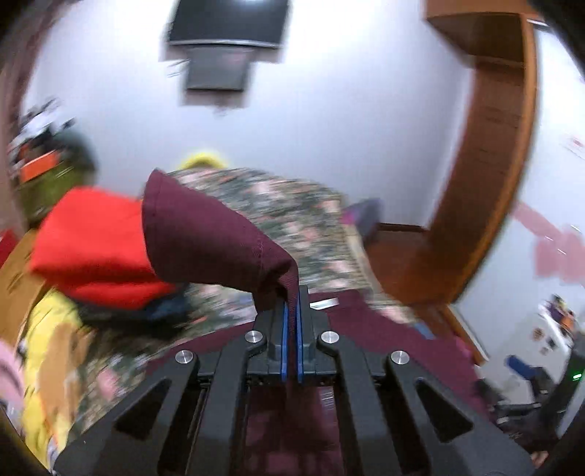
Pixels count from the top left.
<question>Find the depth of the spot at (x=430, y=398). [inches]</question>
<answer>1.8</answer>
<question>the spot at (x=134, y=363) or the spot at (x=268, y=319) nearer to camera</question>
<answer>spot at (x=268, y=319)</answer>
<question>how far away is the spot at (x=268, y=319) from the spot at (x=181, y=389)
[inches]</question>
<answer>1.9</answer>
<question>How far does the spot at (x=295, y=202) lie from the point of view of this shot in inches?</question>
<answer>29.5</answer>
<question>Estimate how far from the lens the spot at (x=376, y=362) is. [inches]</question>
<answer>2.6</answer>
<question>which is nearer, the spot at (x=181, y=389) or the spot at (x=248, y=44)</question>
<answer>spot at (x=181, y=389)</answer>
